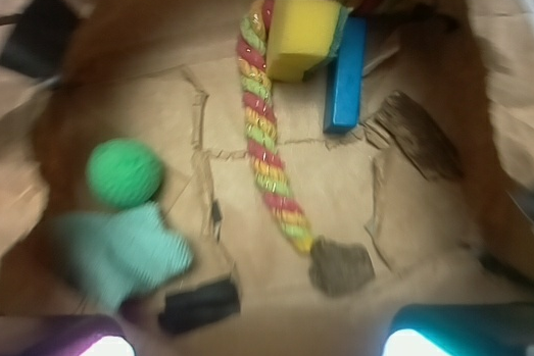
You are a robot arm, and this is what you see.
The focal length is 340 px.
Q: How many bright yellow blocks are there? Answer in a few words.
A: Just one.
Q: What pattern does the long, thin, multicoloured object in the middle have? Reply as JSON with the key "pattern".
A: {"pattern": "twisted diagonal stripes"}
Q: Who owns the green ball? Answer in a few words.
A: Can't tell from the photo.
Q: Grasp planning: width of the ball at pixel 125,170? Roughly is fine.
A: 4 centimeters
